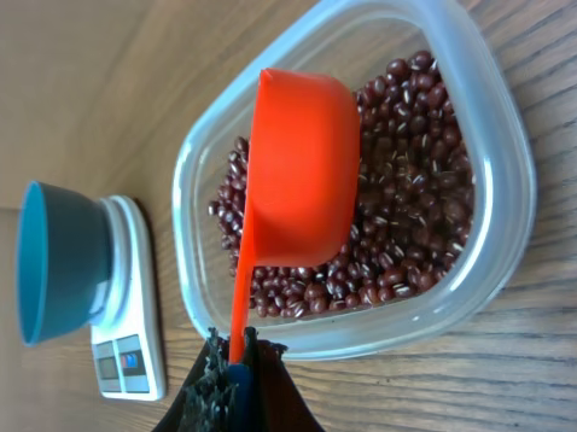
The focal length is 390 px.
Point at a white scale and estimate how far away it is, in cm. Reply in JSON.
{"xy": [126, 326], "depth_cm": 39.5}
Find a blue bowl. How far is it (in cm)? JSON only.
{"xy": [64, 240], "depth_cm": 35.0}
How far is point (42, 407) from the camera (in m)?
0.76
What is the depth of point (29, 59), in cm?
52.9
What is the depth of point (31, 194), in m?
0.43
